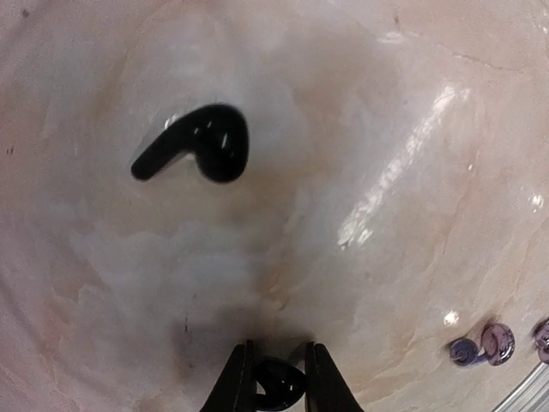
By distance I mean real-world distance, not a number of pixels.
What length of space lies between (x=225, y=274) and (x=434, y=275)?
0.226 feet

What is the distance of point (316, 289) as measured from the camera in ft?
0.293

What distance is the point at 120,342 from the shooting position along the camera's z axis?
3.60 inches

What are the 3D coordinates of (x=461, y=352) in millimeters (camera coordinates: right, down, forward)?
(76, 60, 98)

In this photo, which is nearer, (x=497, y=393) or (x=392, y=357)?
(x=392, y=357)

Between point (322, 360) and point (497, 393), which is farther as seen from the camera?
point (497, 393)

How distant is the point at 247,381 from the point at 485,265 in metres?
0.092

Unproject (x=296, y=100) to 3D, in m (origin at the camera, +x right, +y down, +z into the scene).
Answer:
(0.005, -0.027, 0.074)

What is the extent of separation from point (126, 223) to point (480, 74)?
0.117 metres

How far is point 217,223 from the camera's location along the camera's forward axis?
0.268ft

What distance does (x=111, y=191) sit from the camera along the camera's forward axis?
0.253 ft

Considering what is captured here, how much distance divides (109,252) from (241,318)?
1.81 inches

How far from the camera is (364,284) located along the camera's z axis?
9.0 cm

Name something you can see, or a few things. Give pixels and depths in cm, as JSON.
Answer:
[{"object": "small black earbud", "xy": [280, 384], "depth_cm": 8.7}]

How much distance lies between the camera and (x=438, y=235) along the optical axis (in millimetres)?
87

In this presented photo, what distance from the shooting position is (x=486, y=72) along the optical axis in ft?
0.242

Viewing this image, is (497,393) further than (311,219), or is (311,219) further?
(497,393)

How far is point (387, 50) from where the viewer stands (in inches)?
2.81
